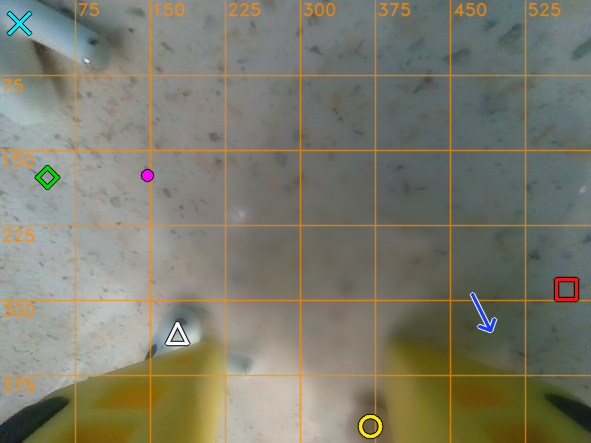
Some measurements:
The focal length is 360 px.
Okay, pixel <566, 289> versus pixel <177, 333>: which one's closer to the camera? pixel <566, 289>
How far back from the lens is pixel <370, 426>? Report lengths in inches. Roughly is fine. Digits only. 4
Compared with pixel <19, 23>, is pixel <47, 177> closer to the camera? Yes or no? no
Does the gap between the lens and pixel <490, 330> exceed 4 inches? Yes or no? no
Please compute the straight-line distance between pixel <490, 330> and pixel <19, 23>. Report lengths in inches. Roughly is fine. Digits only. 4
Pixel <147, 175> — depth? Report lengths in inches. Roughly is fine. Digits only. 3
